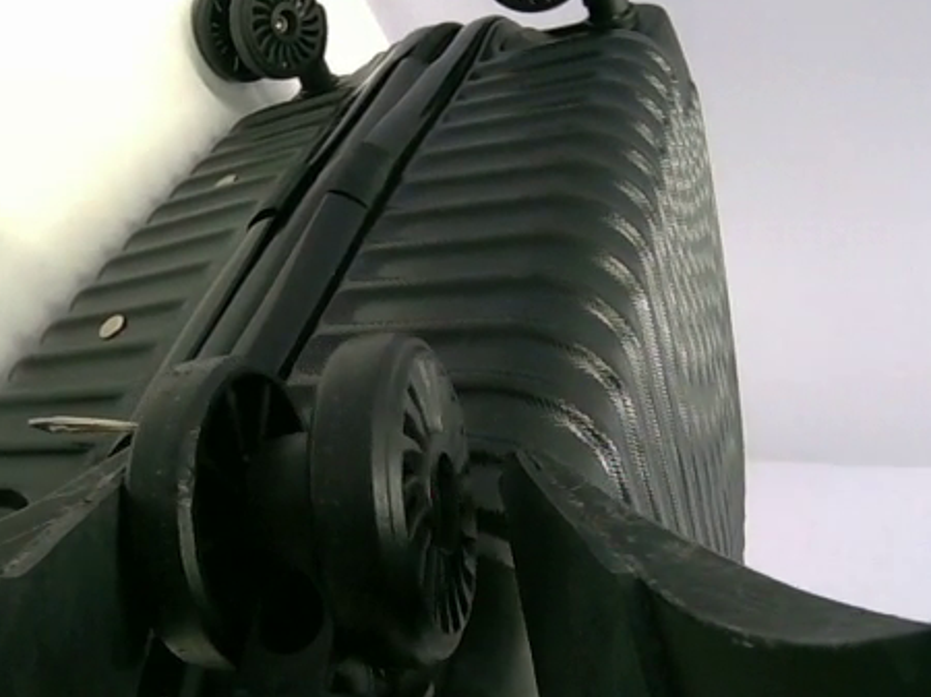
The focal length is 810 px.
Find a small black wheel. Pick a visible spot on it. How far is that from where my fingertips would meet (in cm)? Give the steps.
Where the fingertips would meet: pixel (338, 449), depth ~ 14.9 cm
Small black wheel: pixel (389, 453), depth ~ 11.3 cm
Ahead = object depth - fingertip depth = 11.3 - 14.9 = -3.6 cm
Right of the fingertips ~ 0.9 cm
Down from the fingertips ~ -0.3 cm
Straight-line distance = sqrt(ahead**2 + right**2 + down**2) = sqrt((-3.6)**2 + 0.9**2 + (-0.3)**2) = 3.7 cm
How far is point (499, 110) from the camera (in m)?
0.30
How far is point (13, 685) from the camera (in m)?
0.08
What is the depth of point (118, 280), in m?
0.31
